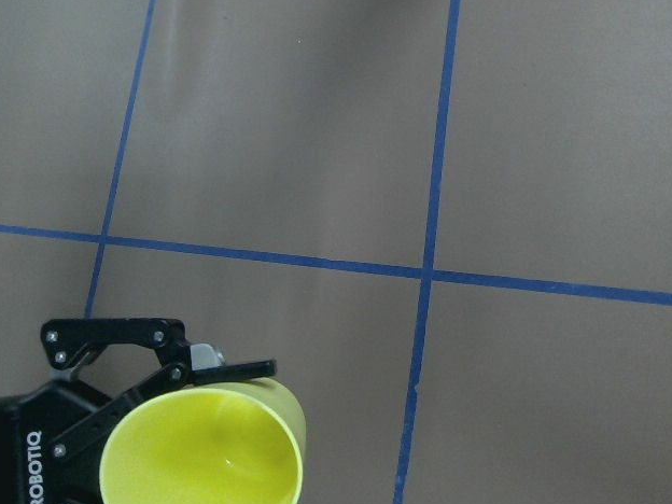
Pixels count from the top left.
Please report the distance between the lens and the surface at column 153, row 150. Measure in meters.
0.595 m
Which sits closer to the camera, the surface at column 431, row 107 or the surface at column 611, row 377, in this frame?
The surface at column 611, row 377
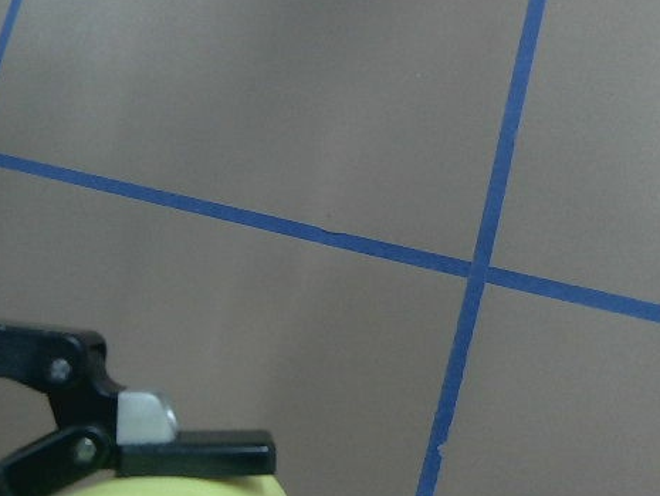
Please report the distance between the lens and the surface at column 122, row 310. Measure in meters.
0.430 m
